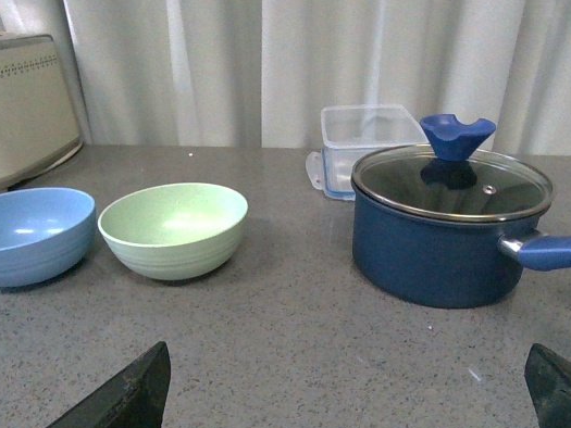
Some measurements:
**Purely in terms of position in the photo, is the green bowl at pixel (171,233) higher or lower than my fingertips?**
In the photo, the green bowl at pixel (171,233) appears higher than the fingertips.

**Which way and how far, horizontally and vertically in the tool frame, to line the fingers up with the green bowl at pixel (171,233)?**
Move 14.8 centimeters to the left and 13.5 centimeters down.

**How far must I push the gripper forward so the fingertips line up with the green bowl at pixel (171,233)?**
Approx. 32.8 centimeters.

